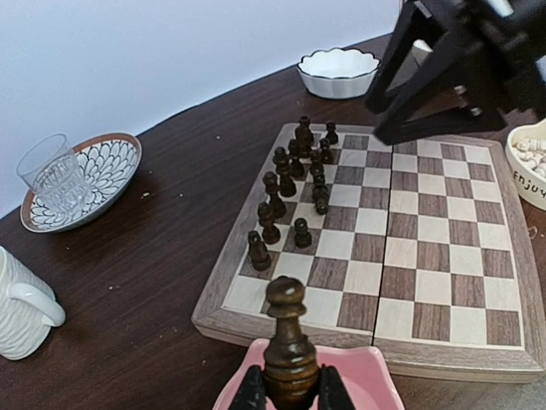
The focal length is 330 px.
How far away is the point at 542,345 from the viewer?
0.180m

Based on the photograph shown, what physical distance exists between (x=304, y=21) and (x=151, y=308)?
0.628 m

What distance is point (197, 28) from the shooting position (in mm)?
533

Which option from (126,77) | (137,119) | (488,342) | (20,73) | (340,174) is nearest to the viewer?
(488,342)

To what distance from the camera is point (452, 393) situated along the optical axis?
0.647 feet

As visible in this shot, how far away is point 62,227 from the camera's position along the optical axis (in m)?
0.346

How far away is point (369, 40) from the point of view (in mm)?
721

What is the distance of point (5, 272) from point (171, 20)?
1.516ft

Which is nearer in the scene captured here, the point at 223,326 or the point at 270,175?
the point at 223,326

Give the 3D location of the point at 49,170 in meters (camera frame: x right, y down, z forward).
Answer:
(-0.281, -0.043, 0.357)

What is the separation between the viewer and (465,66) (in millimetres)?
131

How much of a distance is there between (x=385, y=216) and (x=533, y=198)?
190 millimetres

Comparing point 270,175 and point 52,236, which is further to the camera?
point 52,236

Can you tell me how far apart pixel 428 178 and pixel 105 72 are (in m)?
0.508

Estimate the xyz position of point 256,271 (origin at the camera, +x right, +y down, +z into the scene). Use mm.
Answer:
(-15, 56, 280)

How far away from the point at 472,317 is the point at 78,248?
1.411 ft

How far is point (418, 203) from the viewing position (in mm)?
303

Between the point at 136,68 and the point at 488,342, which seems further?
the point at 136,68

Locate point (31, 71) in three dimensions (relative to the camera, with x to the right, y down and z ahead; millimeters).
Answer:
(-383, -210, 407)

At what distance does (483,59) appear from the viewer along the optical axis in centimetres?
12.6

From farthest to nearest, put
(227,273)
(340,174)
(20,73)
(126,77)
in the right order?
(126,77)
(20,73)
(340,174)
(227,273)

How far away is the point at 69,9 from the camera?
1.293 ft

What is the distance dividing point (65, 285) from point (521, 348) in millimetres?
451
